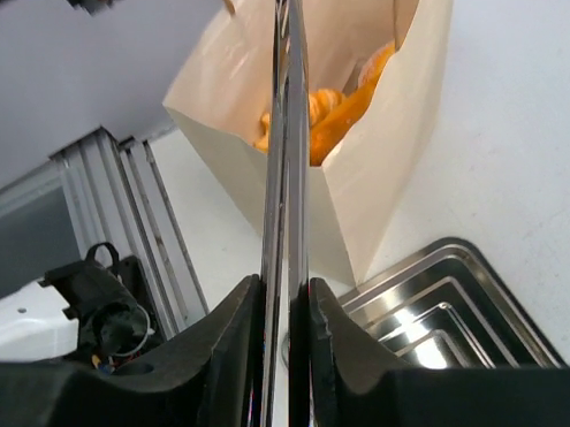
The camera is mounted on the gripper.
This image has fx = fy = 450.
Input: distance camera the surface at column 152, row 368
(in centimetres) No need to be exact. Answer in JSON.
Output: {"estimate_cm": 8}
Input: How far does the surface at column 147, row 372 lie from the point of view of this shot? (in centimetres) No need to be exact. Answer in JSON.
Output: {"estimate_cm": 7}
Input: The surface at column 408, row 142 to the surface at column 147, row 372, how far? (in centimetres) No need to be exact. Answer in JSON.
Output: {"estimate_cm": 40}
Input: Quick one: depth of the surface at column 392, row 349? (in centimetres) No need to be exact. Answer in JSON.
Output: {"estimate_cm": 49}
Input: From this vantage point, how far off is the surface at column 408, row 142? (in centimetres) No need to be exact. Answer in JSON.
Output: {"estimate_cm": 43}
Input: How far off is the surface at column 516, row 313 from whoever took this picture? (in centimetres) No need to be exact. Answer in JSON.
Output: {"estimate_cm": 48}
